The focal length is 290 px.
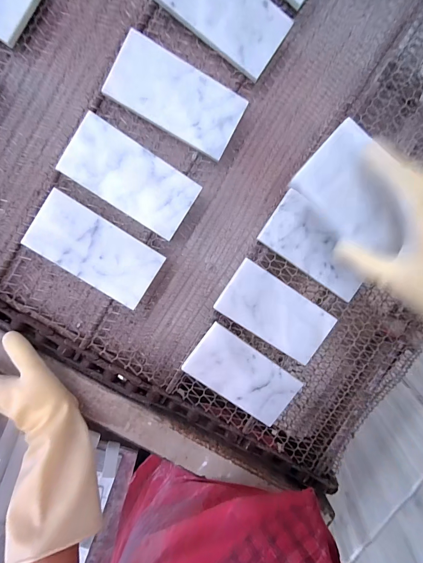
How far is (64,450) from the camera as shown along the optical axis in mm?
314

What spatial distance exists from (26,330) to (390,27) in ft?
1.990

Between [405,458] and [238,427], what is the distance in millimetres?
708

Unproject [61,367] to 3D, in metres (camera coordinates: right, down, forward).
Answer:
(-0.196, 0.113, 0.377)

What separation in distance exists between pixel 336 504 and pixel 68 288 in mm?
1078

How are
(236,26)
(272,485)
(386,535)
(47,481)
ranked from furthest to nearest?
(386,535)
(272,485)
(236,26)
(47,481)

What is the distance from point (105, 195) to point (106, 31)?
0.199 metres

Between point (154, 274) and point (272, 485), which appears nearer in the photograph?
point (154, 274)

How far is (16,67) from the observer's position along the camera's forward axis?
0.343 meters

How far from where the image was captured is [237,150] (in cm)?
37.8

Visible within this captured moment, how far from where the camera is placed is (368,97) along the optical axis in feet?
1.259

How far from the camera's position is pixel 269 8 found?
1.115 ft

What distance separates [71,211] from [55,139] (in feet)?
0.306

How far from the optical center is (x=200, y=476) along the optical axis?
40.3 centimetres

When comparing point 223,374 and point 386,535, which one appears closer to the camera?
point 223,374

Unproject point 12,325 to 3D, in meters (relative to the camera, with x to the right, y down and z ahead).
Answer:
(-0.246, 0.054, 0.357)

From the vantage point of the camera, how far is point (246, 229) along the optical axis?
0.393 meters

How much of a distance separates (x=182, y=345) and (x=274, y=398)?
150 millimetres

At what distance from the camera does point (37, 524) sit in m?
0.277

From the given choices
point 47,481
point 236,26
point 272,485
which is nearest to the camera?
point 47,481

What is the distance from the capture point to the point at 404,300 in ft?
0.898

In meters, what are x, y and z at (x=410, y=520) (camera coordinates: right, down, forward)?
(0.506, 0.608, 0.733)

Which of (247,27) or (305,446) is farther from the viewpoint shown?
(305,446)
